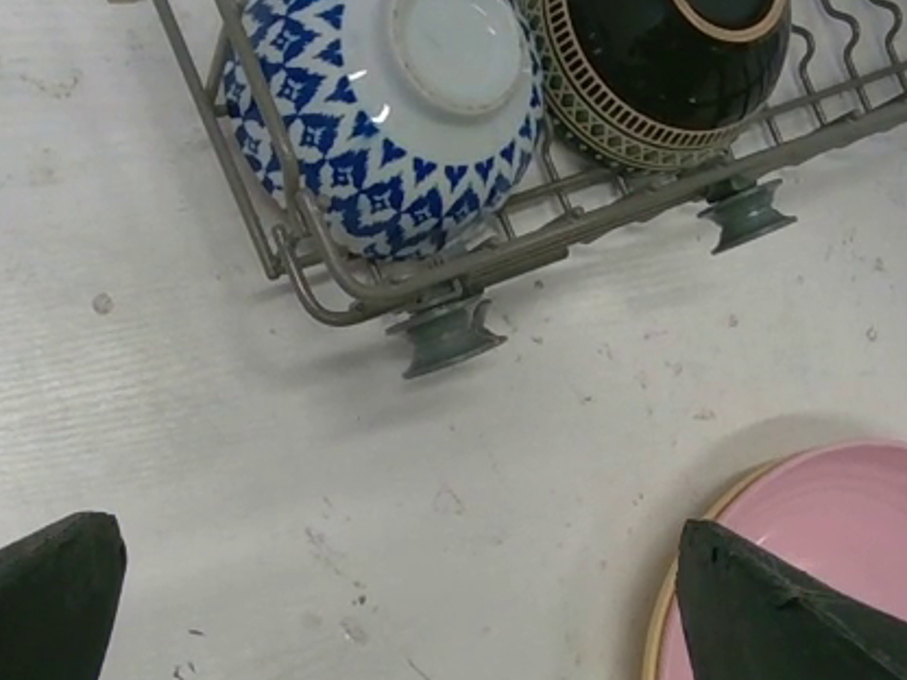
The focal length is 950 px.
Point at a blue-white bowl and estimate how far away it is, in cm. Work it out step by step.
Position in the image: (384, 25)
Endpoints: (286, 131), (531, 39)
Apparent span = sqrt((531 - 286)^2 + (131 - 39)^2) = 262 px
Physical span ≈ 8.5 cm
Distance = focal length * physical span / apparent span = 950 * 8.5 / 262 = 30.8 cm
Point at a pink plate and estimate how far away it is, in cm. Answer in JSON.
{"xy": [873, 513], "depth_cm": 40.8}
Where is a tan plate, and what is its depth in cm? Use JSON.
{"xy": [648, 665], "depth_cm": 35.8}
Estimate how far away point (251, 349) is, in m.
0.338
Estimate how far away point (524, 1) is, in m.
0.366
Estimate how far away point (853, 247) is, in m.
0.438
